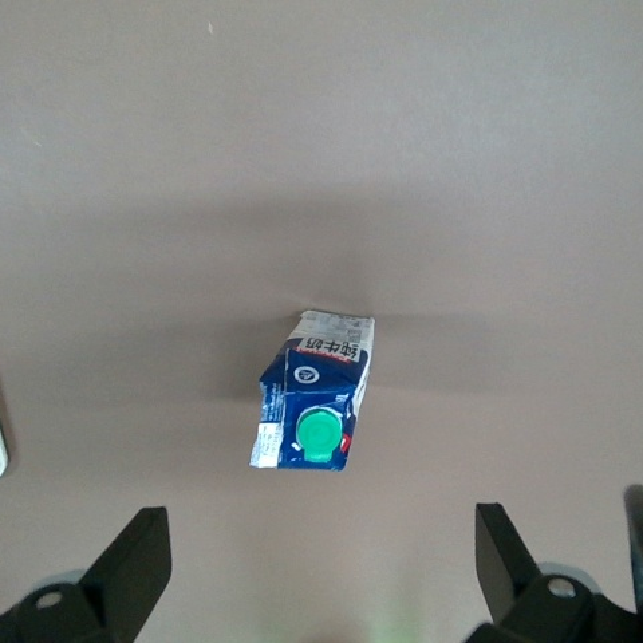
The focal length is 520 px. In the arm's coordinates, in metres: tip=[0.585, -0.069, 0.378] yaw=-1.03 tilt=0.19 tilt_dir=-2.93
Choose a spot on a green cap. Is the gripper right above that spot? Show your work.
Green cap: pixel (319, 425)
Spot straight below the gripper: (365, 272)
Error right in the picture: about -0.026 m
Error up in the picture: about -0.072 m
Picture right, in the arm's axes = (cos(yaw), sin(yaw)) = (cos(-1.03), sin(-1.03)) = (0.515, -0.857)
Picture up, in the arm's axes = (-sin(yaw), cos(yaw)) = (0.857, 0.515)
Move = error right * picture right + error up * picture up = -0.026 * (0.515, -0.857) + (-0.072) * (0.857, 0.515) = (-0.075, -0.015) m
New position = tip + move = (0.585, -0.069) + (-0.075, -0.015) = (0.510, -0.084) m
Distance to move = sqrt((-0.075)^2 + (-0.015)^2) = 0.076 m
Lined up (within 0.02 m)? 0.076 >= 0.02, so no
